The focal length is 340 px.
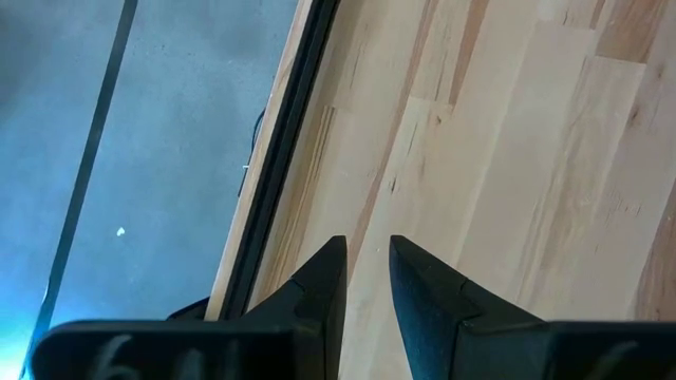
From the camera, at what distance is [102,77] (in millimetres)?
1597

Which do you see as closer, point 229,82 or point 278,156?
point 278,156

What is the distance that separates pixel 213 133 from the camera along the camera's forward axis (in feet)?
4.67

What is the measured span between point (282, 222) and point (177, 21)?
1.53m

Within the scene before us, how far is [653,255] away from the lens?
27.4cm

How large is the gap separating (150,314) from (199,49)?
116.8cm

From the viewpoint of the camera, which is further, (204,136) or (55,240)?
(55,240)

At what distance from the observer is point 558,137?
0.29 meters

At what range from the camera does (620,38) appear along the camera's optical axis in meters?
0.29

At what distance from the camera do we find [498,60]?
12.22 inches

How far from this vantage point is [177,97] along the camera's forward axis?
1.48 meters

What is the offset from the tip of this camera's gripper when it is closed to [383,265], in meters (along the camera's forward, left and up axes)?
(0.222, -0.032, -0.051)

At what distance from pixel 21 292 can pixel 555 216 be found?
2.31 metres

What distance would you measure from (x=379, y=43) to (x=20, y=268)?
86.31 inches

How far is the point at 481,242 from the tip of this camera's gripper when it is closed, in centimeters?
23.3

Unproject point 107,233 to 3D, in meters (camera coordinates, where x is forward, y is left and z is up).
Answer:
(1.552, 1.069, -0.185)

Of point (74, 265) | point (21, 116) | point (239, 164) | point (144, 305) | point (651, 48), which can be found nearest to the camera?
point (651, 48)

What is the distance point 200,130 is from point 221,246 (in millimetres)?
498

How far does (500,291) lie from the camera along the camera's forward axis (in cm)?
30.4

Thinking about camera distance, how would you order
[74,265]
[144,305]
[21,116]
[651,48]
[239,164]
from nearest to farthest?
[651,48], [239,164], [144,305], [74,265], [21,116]

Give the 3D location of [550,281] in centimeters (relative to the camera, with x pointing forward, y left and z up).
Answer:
(29.3, -18.2, -7.6)

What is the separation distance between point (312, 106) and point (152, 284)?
1.45m

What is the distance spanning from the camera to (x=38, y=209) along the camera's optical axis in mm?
1677

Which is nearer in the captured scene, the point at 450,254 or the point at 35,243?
the point at 450,254

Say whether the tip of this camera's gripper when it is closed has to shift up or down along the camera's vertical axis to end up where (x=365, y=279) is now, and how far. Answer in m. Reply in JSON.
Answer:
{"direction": "down", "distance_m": 0.065}

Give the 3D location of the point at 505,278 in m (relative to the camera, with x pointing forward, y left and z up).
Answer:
(0.303, -0.147, -0.076)

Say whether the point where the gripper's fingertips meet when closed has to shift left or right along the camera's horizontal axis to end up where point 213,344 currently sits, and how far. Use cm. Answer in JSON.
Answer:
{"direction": "left", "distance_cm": 2.3}
